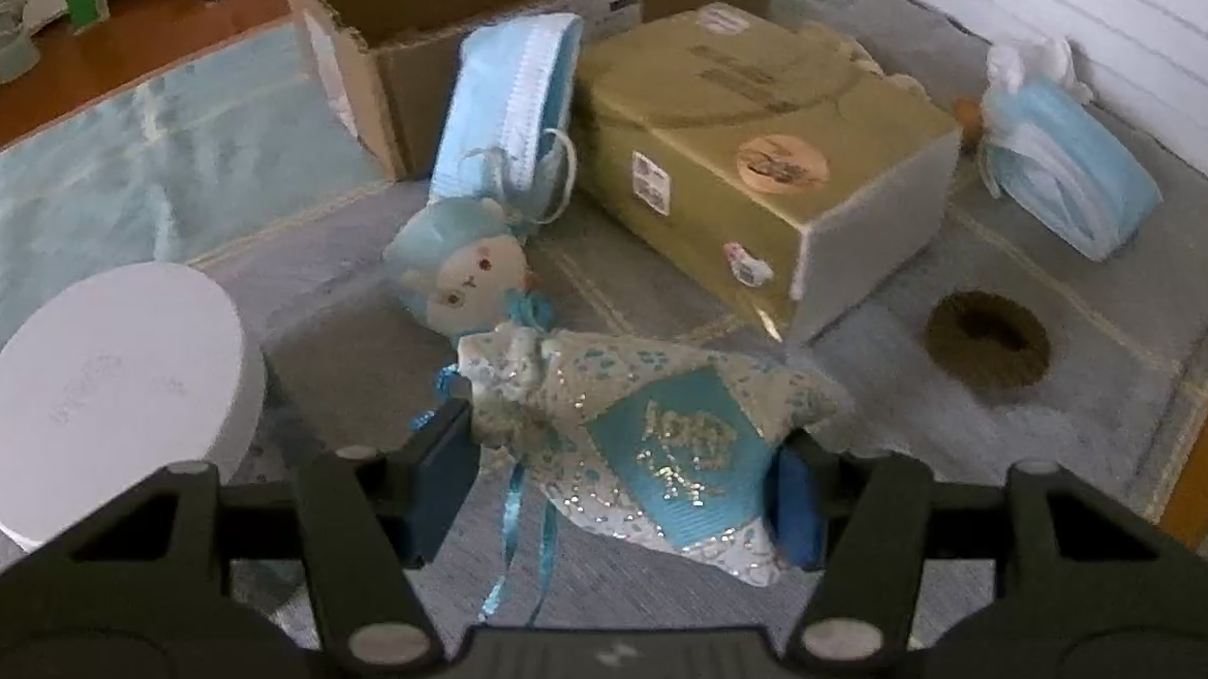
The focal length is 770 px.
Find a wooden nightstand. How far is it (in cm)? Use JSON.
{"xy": [156, 32], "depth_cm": 61.9}
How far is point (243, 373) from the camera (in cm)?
17.9
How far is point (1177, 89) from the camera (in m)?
0.338
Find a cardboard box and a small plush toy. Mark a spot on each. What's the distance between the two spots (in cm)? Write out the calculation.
Cardboard box: at (787, 177), depth ≈ 23.6 cm
Small plush toy: at (455, 260), depth ≈ 24.8 cm
Offset across the image ≈ 10.9 cm
Depth offset = 24.8 - 23.6 = 1.2 cm
Straight-line distance = √(offset across the image² + depth offset²) = √(10.9² + 1.2²) = 11.0 cm
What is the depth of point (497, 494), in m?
0.227
